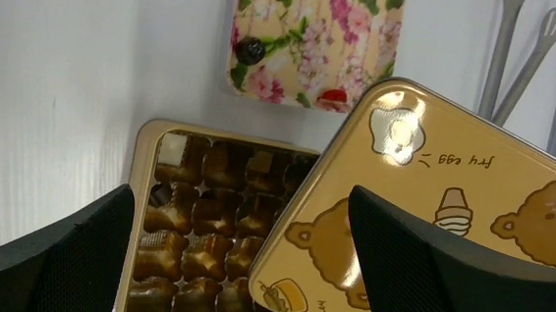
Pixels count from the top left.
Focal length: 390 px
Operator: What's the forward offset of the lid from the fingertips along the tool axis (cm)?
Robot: approx. 2.8 cm
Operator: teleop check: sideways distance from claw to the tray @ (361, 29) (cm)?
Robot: right by 13.4 cm
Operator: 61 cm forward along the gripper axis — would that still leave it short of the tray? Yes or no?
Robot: no
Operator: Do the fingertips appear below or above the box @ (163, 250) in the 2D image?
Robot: above
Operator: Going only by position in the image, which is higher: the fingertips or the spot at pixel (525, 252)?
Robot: the fingertips
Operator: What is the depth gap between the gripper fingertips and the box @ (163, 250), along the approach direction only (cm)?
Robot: approx. 7.0 cm
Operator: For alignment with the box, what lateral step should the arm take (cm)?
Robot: left by 7.3 cm
